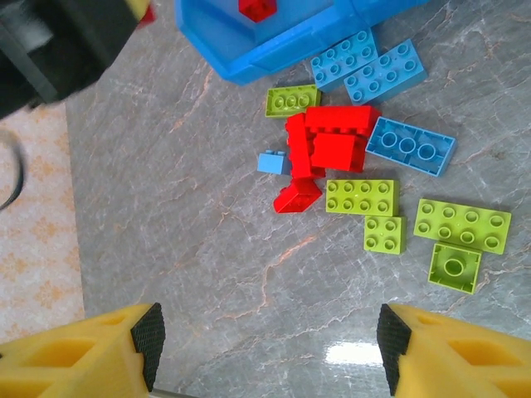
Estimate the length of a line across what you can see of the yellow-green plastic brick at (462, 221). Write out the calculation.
True size ~ 3.1 cm
Edges: (458, 244), (465, 205)
Size in the image = sqrt((465 - 458)**2 + (244 - 205)**2) = 40 px
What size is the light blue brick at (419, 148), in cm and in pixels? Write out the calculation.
True size ~ 6.6 cm
Edges: (373, 131), (449, 159)
Size in the image = sqrt((449 - 373)**2 + (159 - 131)**2) = 81 px
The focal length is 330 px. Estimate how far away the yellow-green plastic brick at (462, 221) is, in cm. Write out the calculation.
Distance from the camera = focal length * true size / size in the image = 330 * 3.1 / 40 = 25.6 cm
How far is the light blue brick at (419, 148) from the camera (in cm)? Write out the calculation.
Distance from the camera = focal length * true size / size in the image = 330 * 6.6 / 81 = 26.9 cm
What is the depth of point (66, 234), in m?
0.748
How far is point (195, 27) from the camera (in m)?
0.312
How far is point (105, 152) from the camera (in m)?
0.616
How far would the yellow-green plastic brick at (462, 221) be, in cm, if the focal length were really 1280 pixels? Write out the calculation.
Distance from the camera = focal length * true size / size in the image = 1280 * 3.1 / 40 = 99.2 cm
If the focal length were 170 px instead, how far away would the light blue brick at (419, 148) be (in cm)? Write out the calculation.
Distance from the camera = focal length * true size / size in the image = 170 * 6.6 / 81 = 13.9 cm
